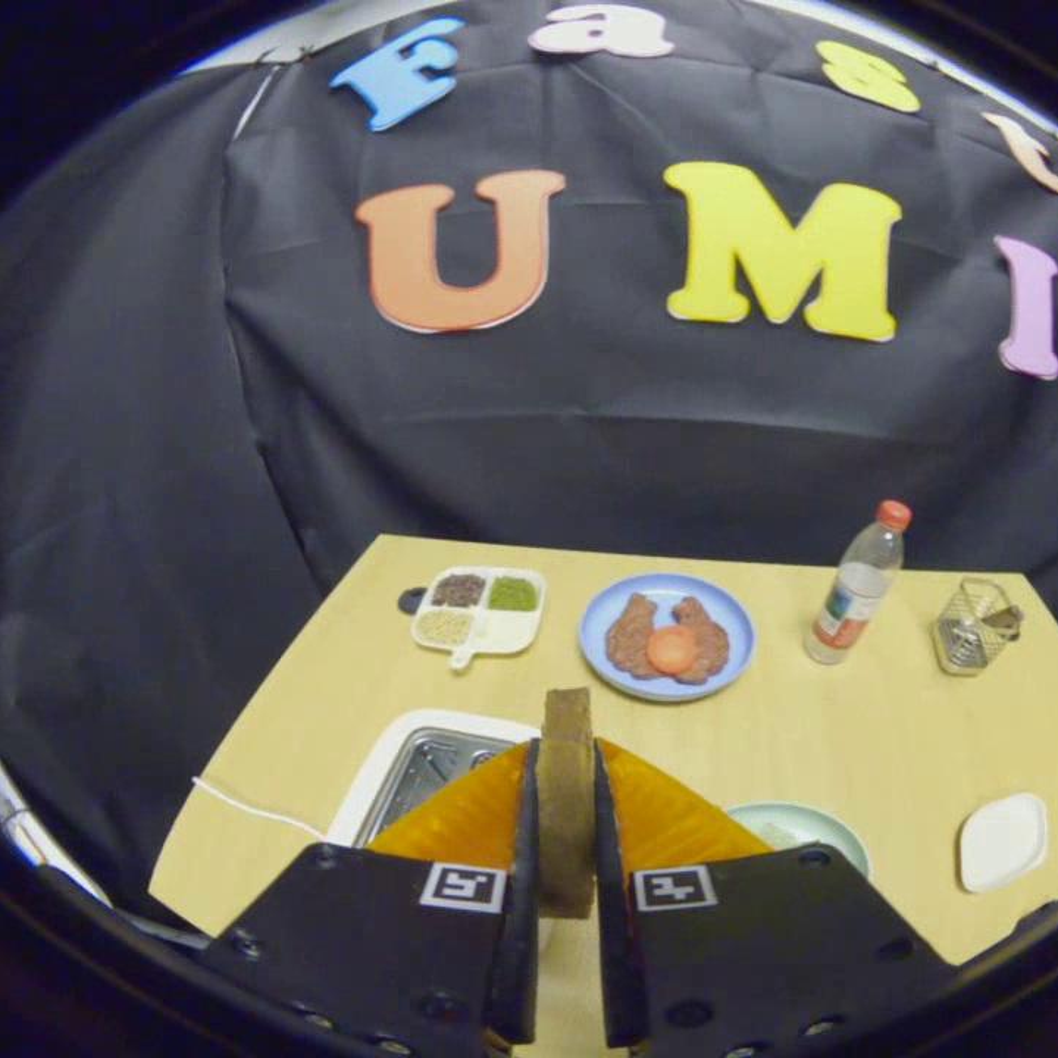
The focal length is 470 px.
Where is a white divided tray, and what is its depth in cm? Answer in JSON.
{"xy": [500, 629], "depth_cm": 54.7}
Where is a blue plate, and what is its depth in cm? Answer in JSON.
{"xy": [663, 585], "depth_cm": 61.0}
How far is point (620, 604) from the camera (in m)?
0.59
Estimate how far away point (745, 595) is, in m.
0.61
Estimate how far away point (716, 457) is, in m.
0.71
